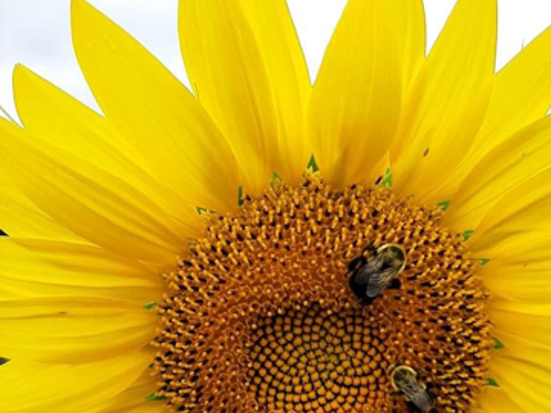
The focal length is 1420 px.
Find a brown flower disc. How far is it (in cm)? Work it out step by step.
Location: (320, 341)
Edges: (161, 390), (482, 292)
Size in the image = √((482 - 161)² + (390 - 292)²) = 336 px
True size ≈ 8.6 cm
Depth = focal length · true size / size in the image = 1420 · 8.6 / 336 = 36.3 cm
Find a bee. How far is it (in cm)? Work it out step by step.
Location: (377, 271)
Edges: (354, 294), (401, 247)
Size in the image = √((401 - 354)² + (294 - 247)²) = 66 px
True size ≈ 1.6 cm
Depth = focal length · true size / size in the image = 1420 · 1.6 / 66 = 34.4 cm
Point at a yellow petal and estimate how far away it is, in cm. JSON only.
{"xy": [273, 42], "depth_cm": 33.9}
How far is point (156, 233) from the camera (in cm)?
35.2
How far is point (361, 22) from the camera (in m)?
0.33
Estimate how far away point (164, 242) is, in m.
0.36
